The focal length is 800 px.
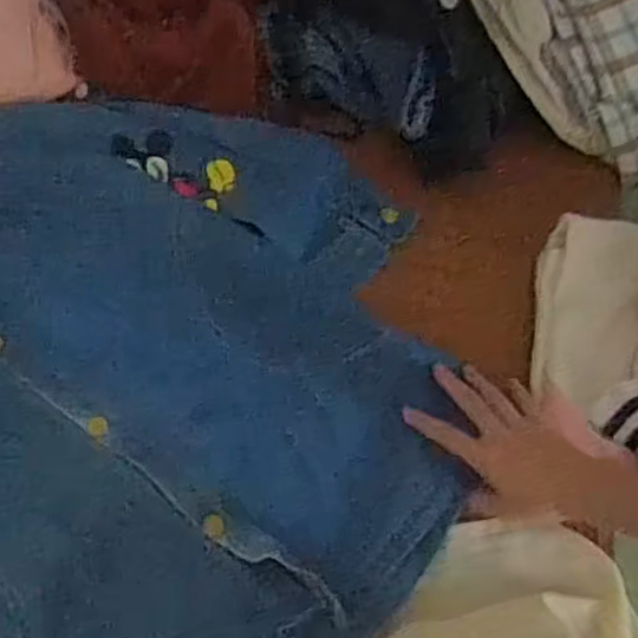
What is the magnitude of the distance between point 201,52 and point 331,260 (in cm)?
23.7

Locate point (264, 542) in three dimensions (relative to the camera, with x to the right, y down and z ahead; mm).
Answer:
(-43, 173, 604)

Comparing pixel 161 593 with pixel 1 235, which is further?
pixel 1 235

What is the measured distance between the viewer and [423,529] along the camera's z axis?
61.5 cm

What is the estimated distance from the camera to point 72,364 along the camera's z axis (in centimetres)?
67.0

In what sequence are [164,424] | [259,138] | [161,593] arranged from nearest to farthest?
[161,593] < [164,424] < [259,138]

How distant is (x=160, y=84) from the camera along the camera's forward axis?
769mm

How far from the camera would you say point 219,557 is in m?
0.596

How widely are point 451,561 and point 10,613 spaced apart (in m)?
0.330

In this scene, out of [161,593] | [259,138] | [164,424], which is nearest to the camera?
[161,593]

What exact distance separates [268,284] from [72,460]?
8.70 inches

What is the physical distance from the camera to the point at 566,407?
0.656 m

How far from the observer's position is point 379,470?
2.070ft

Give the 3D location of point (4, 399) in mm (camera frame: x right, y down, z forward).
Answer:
(-266, 69, 656)

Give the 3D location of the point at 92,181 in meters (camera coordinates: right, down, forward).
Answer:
(-0.211, -0.127, 0.736)

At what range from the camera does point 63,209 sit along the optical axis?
72.6 cm

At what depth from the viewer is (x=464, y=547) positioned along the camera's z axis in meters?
0.615

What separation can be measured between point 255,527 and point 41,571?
16.2 cm

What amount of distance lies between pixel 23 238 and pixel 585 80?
0.534 meters

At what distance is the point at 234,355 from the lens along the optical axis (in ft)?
2.206

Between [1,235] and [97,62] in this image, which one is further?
[97,62]

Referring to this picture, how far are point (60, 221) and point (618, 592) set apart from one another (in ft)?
1.827
